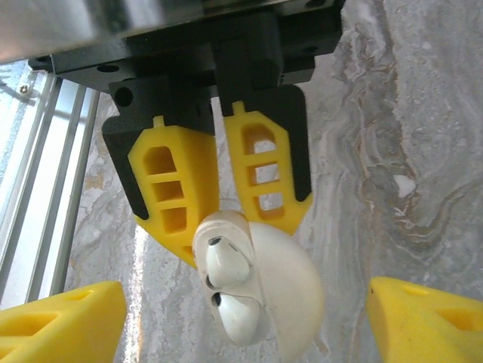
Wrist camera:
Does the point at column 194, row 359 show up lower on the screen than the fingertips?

yes

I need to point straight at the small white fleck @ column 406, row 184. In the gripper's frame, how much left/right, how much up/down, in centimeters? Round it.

14 cm to the right; 4 cm down

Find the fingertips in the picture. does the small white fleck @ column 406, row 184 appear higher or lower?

higher

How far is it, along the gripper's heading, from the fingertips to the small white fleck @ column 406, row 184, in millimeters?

162 mm

